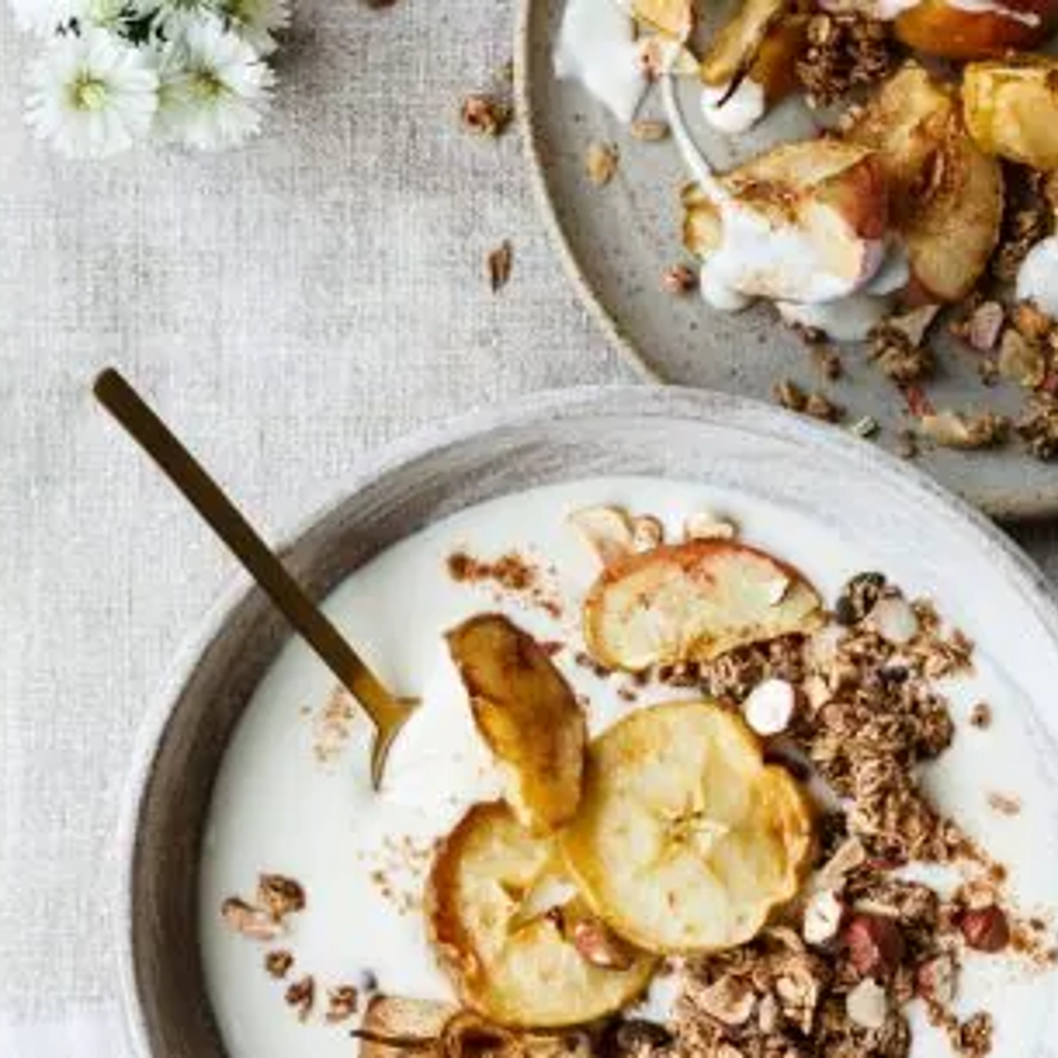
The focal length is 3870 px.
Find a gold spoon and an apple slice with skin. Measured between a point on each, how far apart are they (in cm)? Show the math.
Gold spoon: at (258, 563), depth ≈ 89.4 cm
Apple slice with skin: at (695, 605), depth ≈ 91.7 cm
Gap in the image plane ≈ 10.2 cm
Depth gap = 91.7 - 89.4 = 2.3 cm
Total distance = √(gap in the image plane² + depth gap²) = √(10.2² + 2.3²) = 10.5 cm
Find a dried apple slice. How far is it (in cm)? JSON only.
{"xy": [688, 830], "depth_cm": 90.4}
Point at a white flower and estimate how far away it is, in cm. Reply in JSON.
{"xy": [91, 95], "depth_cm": 97.1}
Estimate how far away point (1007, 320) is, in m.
0.962
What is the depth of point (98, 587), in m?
0.989
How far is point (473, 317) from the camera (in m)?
0.986
